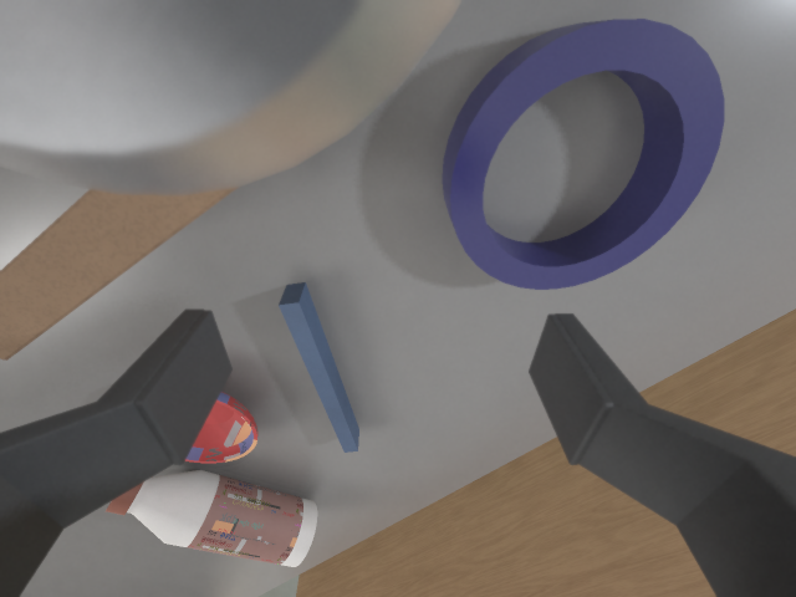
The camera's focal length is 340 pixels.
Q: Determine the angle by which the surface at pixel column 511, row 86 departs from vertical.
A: Approx. 90 deg.
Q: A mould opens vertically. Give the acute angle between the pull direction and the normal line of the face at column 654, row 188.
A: Approx. 90 deg.
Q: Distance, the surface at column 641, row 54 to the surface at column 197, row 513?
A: Approx. 378 mm.
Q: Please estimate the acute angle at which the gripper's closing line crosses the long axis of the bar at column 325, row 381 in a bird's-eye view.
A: Approx. 81 deg.
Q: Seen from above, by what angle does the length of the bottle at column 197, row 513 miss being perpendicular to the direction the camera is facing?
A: Approx. 38 deg.
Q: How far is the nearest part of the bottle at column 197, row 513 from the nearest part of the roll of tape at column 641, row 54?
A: Approx. 287 mm.
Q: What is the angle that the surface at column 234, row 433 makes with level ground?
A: Approx. 35 deg.
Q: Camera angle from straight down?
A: Approx. 37 deg.
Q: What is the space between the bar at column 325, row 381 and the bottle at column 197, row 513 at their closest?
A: Approx. 106 mm.
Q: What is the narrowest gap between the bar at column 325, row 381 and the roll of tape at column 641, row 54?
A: Approx. 85 mm.
